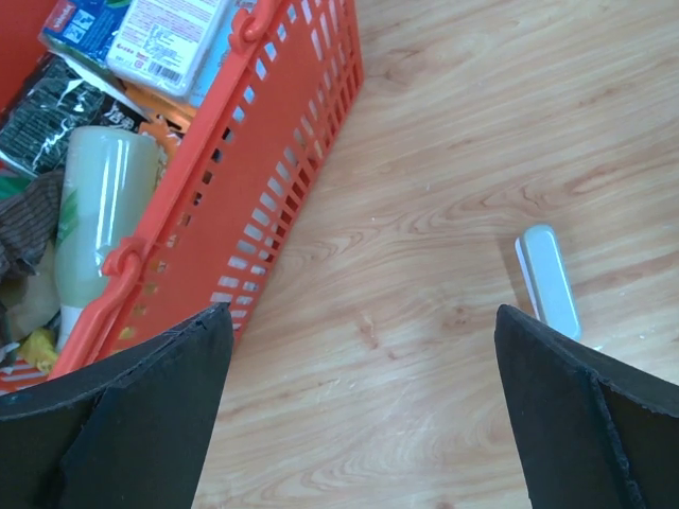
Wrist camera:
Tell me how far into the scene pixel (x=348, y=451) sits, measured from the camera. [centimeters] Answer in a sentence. Seen from the camera, pixel (x=348, y=451) lies at a depth of 43.1 cm.
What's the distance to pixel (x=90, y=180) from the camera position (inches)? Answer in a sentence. Looking through the camera, pixel (x=90, y=180) is about 14.0 in away.
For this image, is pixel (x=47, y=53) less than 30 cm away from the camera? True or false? false
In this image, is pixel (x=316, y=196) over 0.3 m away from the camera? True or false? true
